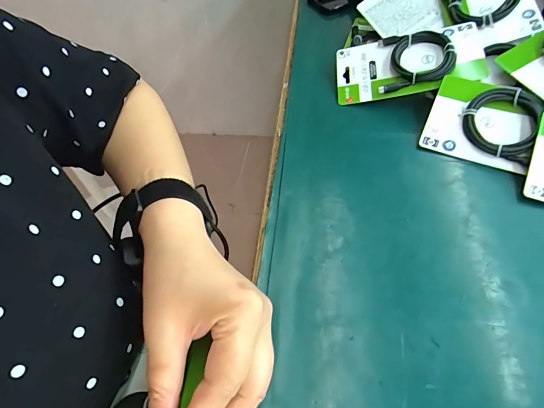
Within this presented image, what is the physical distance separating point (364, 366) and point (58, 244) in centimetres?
23.3

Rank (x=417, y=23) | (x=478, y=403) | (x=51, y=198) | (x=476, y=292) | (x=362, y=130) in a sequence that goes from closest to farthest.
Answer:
1. (x=51, y=198)
2. (x=478, y=403)
3. (x=476, y=292)
4. (x=362, y=130)
5. (x=417, y=23)

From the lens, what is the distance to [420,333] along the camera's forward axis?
0.946 feet

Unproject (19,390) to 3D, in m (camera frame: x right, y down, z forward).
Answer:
(-0.119, 0.088, 0.165)

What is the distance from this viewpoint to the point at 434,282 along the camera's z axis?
12.41 inches

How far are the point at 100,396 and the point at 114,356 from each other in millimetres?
23

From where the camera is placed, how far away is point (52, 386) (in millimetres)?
177

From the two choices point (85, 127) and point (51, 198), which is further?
point (85, 127)

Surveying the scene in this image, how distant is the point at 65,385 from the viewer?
0.599ft

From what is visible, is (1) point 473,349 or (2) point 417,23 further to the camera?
(2) point 417,23

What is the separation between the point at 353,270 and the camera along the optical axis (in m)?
0.326

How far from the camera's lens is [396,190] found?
0.381 meters

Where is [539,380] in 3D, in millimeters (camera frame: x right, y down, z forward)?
(202, 133, 264)

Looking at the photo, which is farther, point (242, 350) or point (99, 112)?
point (99, 112)

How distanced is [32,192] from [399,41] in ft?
1.544

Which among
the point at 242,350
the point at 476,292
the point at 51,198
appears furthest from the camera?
the point at 476,292

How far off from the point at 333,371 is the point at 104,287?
18.1cm

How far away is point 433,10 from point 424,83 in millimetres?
141

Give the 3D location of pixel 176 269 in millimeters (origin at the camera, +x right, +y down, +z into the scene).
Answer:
(-55, 37, 200)

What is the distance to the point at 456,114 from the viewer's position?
0.414 metres

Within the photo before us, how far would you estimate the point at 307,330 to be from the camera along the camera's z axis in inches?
11.67

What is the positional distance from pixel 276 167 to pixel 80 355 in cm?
27.8

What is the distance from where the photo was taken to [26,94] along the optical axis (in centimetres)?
21.8
